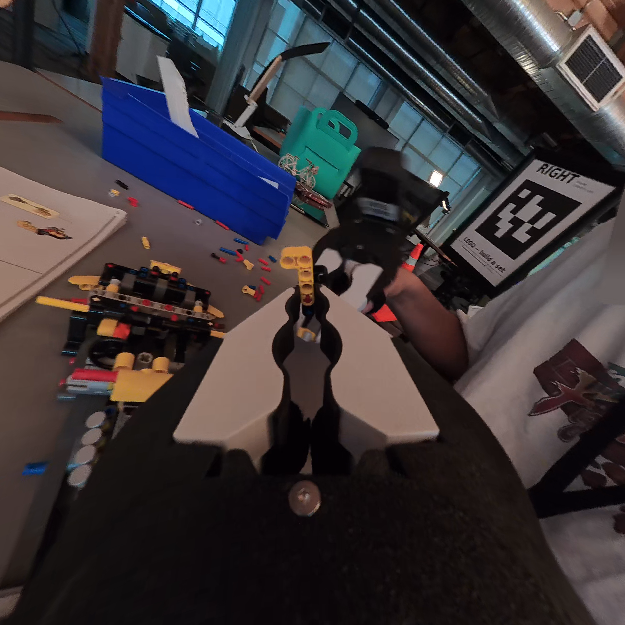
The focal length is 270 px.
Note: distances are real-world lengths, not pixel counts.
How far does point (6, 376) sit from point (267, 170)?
555mm

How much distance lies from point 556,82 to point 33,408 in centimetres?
440.6

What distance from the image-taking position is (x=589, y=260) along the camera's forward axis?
0.935 ft

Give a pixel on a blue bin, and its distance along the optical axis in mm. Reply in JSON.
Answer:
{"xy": [185, 165], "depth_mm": 399}

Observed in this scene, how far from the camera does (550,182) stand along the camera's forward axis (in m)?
0.604

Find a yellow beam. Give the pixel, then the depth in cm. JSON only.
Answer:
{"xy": [303, 272], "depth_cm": 13.3}

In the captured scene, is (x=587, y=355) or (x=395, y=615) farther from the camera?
(x=587, y=355)

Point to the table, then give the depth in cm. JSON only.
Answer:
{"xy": [199, 234], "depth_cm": 39.3}

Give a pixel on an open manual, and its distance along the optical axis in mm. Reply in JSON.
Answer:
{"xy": [43, 227], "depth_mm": 242}

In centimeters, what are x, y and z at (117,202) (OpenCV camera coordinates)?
(-24.9, -14.1, 33.8)

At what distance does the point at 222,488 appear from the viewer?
5.1 cm

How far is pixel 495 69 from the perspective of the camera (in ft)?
13.265

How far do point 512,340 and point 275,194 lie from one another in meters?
0.373

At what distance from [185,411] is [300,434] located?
17.6 cm

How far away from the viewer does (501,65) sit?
390.1cm

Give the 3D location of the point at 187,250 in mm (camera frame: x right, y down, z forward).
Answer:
(-161, -80, 343)

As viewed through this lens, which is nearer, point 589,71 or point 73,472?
point 73,472

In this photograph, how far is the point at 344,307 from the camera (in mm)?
113

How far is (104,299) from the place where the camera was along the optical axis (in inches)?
7.61

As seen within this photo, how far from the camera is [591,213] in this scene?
529 mm

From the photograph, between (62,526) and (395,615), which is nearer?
(395,615)

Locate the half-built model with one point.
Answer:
(137, 310)
